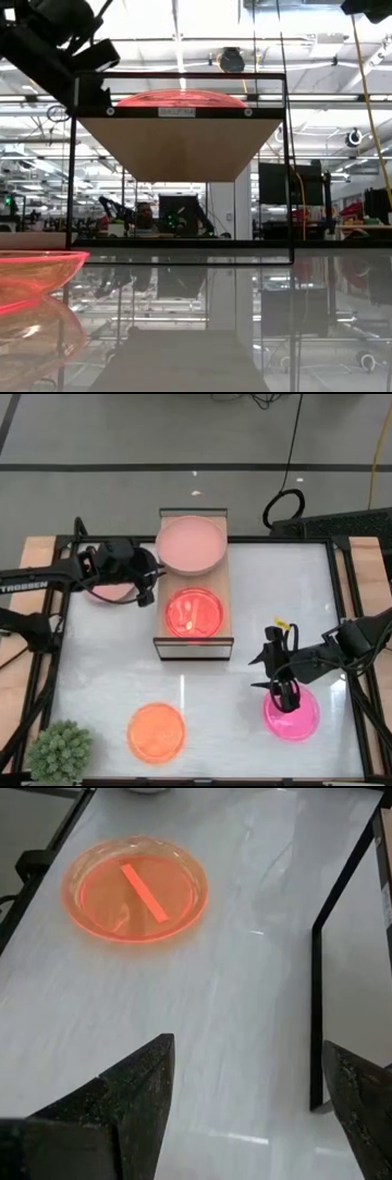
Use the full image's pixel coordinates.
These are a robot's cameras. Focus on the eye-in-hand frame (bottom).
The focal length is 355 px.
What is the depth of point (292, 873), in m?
0.43
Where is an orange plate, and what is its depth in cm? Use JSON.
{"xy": [136, 888], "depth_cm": 39.0}
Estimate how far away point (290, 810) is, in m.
0.49
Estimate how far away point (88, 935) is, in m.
0.36
